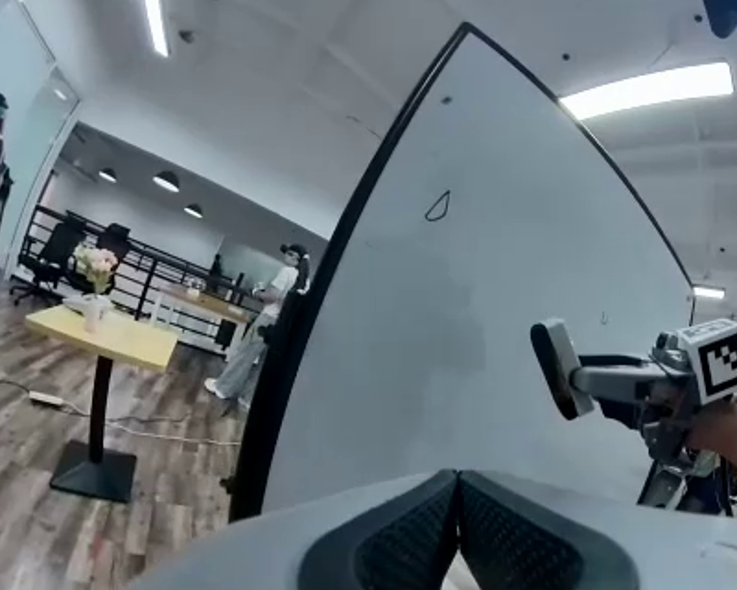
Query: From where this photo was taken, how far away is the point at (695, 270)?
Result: 84.0 inches
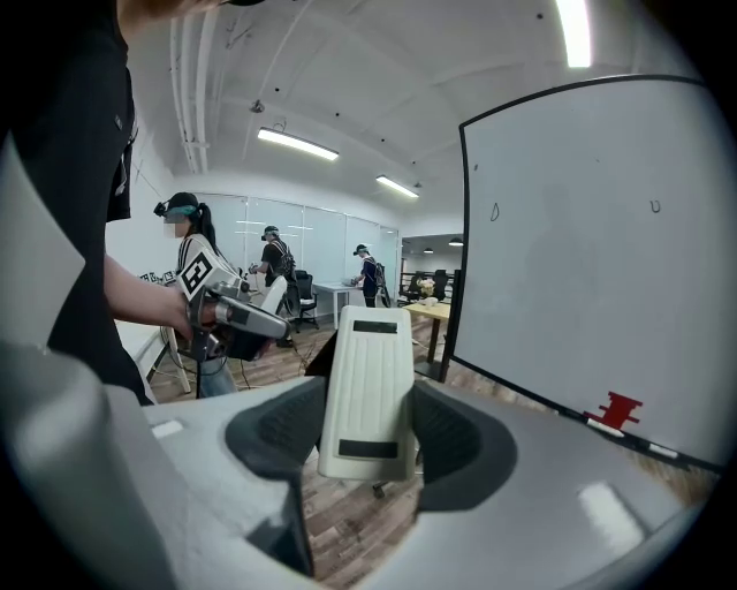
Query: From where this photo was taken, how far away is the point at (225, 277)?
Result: 9.2 inches
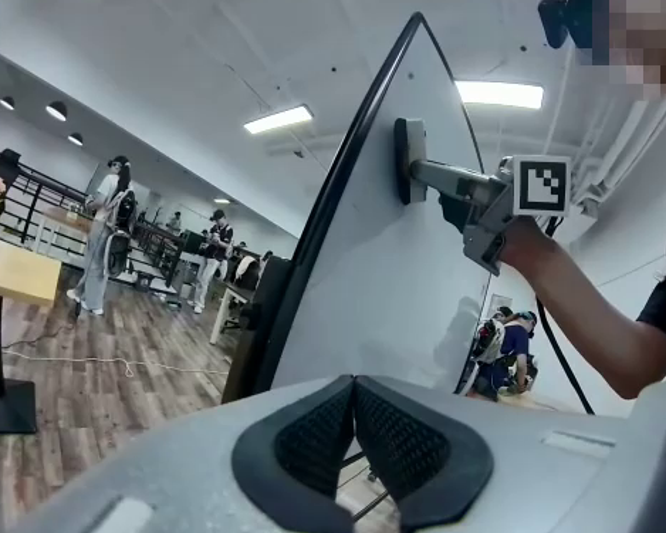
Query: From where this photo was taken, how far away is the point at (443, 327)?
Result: 23.6 inches
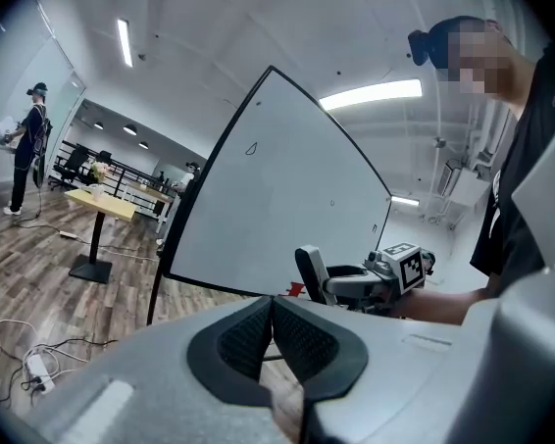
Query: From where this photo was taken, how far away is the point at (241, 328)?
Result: 2.6 inches
